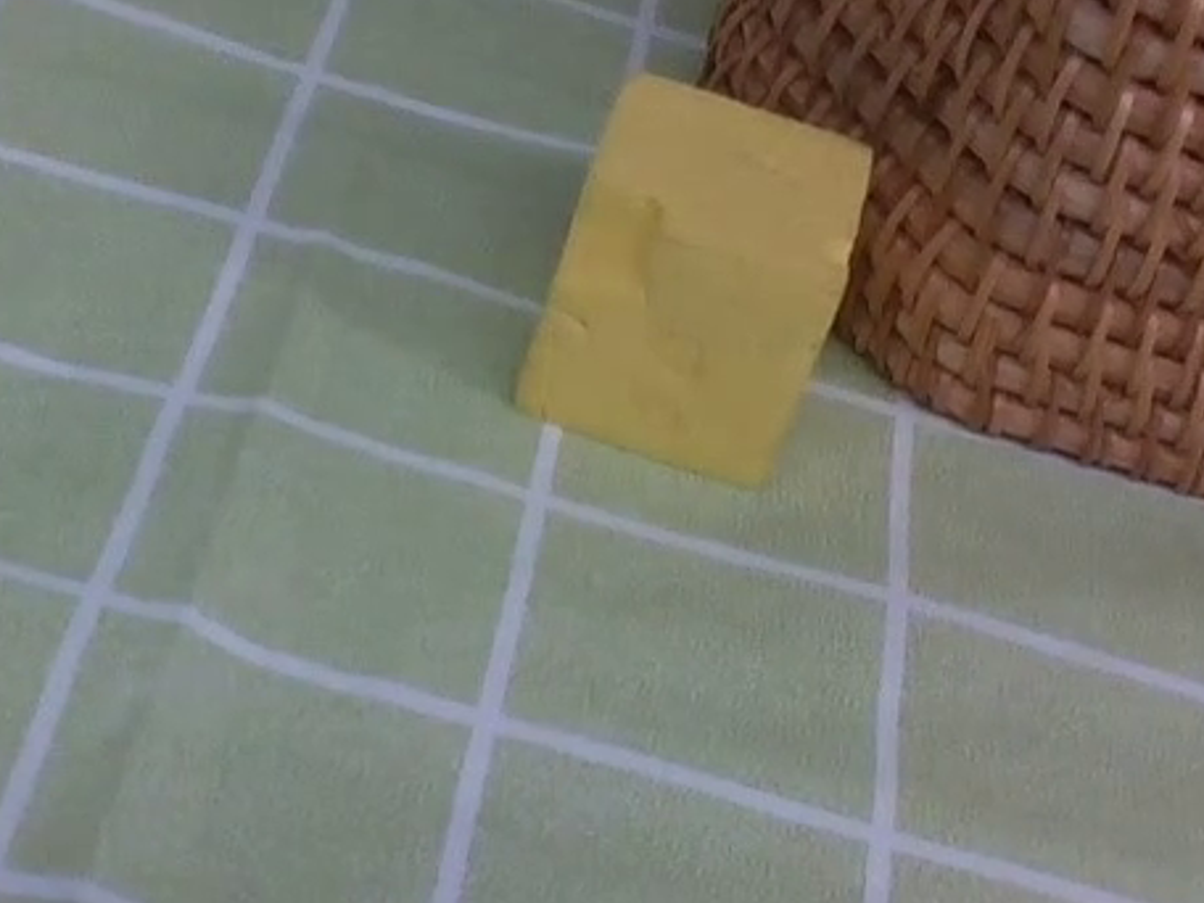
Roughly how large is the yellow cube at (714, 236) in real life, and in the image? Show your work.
Physical span ≈ 4.6 cm
Endpoints: (641, 452), (757, 112)
Span in the image = √((757 - 641)² + (452 - 112)²) = 359 px
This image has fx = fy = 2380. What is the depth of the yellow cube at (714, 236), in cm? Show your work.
Depth = focal length × physical span / span in the image = 2380 × 4.6 / 359 = 30.5 cm
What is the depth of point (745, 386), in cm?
30.2
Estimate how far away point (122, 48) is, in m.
0.351
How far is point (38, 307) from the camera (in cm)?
30.7
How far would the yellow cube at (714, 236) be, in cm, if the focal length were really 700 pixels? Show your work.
Depth = focal length × physical span / span in the image = 700 × 4.6 / 359 = 9.0 cm
